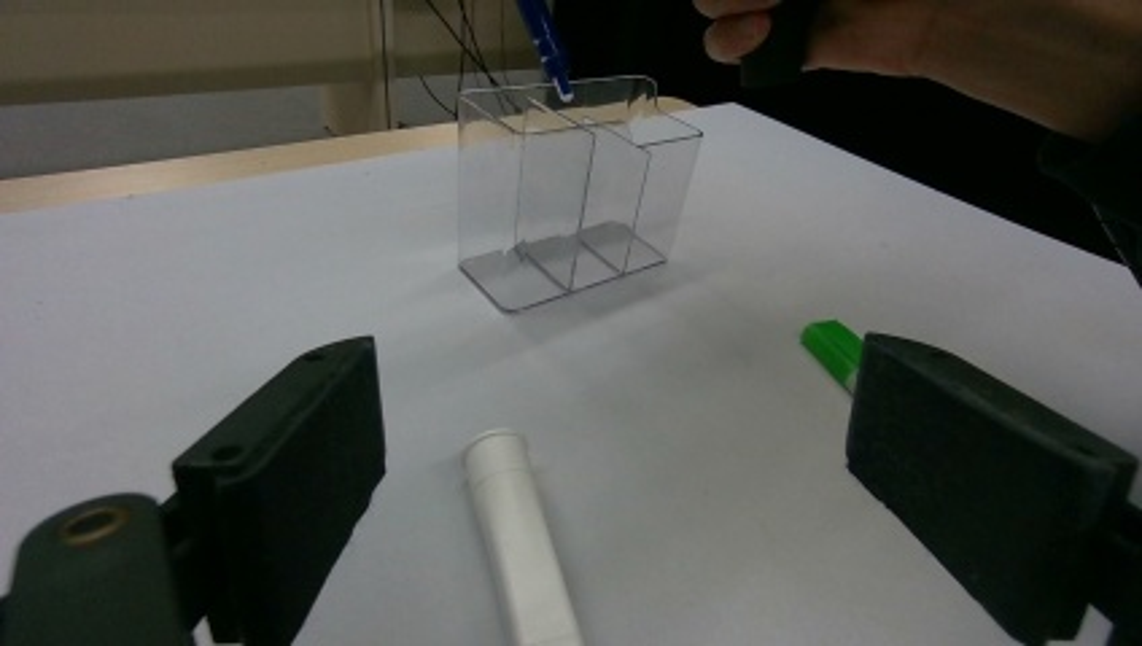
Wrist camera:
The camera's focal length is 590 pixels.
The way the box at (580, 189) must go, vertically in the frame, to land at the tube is down.
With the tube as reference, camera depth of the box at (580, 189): farther.
